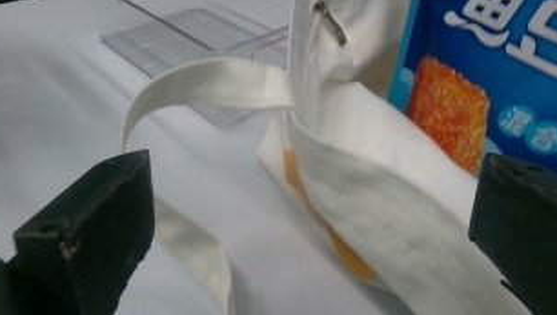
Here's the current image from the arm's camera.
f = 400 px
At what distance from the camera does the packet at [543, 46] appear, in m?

It's roughly 0.185 m from the lens.

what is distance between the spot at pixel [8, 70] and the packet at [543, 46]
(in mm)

Roughly 487 mm.

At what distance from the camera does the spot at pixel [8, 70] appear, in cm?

Close to 42.7 cm.

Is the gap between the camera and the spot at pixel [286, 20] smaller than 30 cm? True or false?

false

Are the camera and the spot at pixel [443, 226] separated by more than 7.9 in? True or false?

false

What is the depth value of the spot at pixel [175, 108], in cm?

Roughly 38.0 cm.

